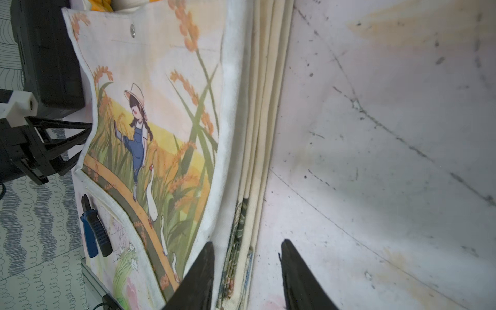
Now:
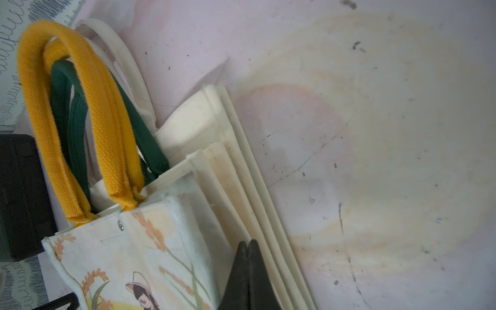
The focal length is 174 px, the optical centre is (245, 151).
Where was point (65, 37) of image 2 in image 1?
out of view
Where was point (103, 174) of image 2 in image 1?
out of view
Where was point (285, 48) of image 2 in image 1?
out of view
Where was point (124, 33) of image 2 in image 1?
out of view
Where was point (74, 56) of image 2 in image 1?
out of view
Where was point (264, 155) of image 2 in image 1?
out of view
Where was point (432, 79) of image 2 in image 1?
out of view
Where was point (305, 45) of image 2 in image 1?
out of view
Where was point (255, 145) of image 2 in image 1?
out of view
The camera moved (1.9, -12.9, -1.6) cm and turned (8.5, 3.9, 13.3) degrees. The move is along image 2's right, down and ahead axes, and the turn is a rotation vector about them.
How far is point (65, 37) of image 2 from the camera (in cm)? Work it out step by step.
Match in image 1: out of view, so can't triangulate
Depth by eye ≈ 11.4 cm
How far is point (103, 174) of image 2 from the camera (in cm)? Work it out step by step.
Match in image 1: out of view, so can't triangulate
Depth by eye ≈ 10.9 cm
